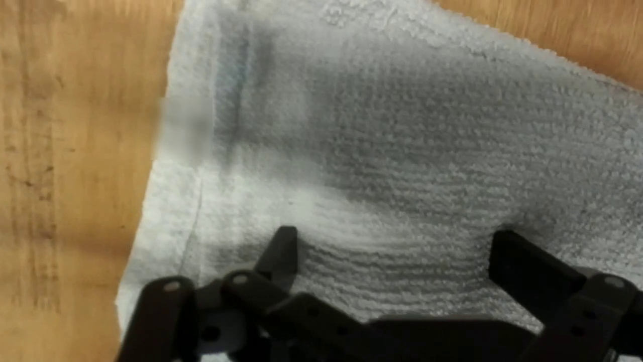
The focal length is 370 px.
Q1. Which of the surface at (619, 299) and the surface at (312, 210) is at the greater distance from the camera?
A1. The surface at (312, 210)

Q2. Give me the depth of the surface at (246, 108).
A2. 14.3 cm

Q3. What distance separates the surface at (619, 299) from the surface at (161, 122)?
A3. 17.0 cm

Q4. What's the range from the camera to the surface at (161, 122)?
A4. 15.2 cm

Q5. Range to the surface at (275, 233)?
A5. 14.6 cm

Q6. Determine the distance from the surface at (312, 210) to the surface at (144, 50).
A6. 9.3 cm

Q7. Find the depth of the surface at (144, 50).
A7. 14.7 cm

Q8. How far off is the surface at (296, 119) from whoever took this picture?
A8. 14.3 cm

